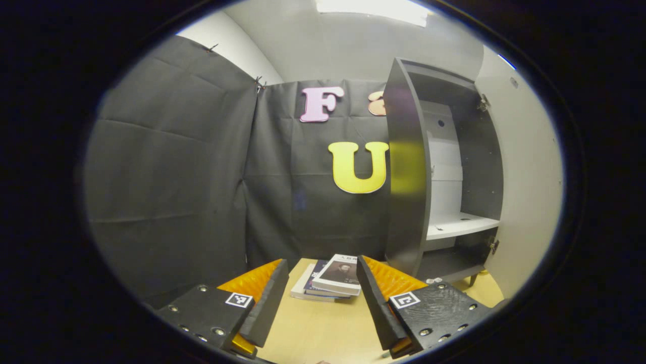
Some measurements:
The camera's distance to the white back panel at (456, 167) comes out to 31 cm.
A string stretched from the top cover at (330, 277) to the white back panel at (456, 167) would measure 43 cm.
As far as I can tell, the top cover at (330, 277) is 27 cm from the camera.
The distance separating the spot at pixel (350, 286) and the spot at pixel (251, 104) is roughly 71 cm.
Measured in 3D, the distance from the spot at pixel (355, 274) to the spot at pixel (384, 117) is 55 cm.
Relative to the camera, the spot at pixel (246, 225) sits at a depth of 47 cm.
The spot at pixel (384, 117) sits 50 cm from the camera.
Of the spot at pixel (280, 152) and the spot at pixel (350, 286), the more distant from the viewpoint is the spot at pixel (280, 152).
